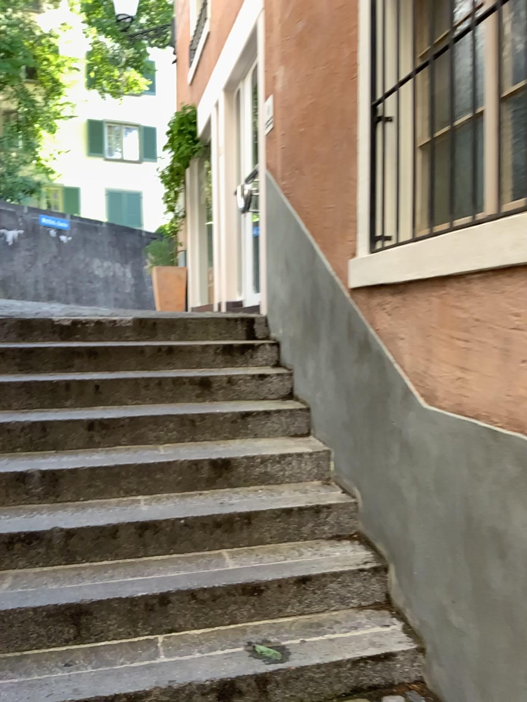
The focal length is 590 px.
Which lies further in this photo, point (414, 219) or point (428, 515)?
point (414, 219)

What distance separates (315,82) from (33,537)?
254 centimetres

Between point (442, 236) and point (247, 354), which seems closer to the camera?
point (442, 236)

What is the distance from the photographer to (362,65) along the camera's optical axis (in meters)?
2.45

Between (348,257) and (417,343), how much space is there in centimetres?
66

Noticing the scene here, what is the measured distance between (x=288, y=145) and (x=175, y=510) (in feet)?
7.31

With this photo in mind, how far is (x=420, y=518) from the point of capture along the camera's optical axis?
2.08m

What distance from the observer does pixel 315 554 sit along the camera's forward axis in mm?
2381

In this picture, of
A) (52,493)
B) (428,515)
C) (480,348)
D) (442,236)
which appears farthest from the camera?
(52,493)

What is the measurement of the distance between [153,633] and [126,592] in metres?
0.18

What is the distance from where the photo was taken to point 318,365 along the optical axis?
308cm

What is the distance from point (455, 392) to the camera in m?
1.87

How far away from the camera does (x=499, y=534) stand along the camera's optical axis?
5.39 feet

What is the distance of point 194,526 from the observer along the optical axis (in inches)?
98.7

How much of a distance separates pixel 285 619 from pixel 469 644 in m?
0.70

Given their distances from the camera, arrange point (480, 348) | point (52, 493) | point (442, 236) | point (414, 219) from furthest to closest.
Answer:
point (52, 493)
point (414, 219)
point (442, 236)
point (480, 348)

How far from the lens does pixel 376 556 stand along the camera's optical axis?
7.86ft

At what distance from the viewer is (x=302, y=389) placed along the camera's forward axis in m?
3.34

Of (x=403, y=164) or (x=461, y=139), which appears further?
(x=403, y=164)

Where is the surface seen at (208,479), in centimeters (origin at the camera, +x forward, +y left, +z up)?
(273, 26, -61)

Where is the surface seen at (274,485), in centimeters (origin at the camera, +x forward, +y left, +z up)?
(274, -5, -63)

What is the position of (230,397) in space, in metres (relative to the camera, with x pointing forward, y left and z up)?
(3.28, 0.19, -0.27)

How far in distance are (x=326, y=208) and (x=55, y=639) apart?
2169mm
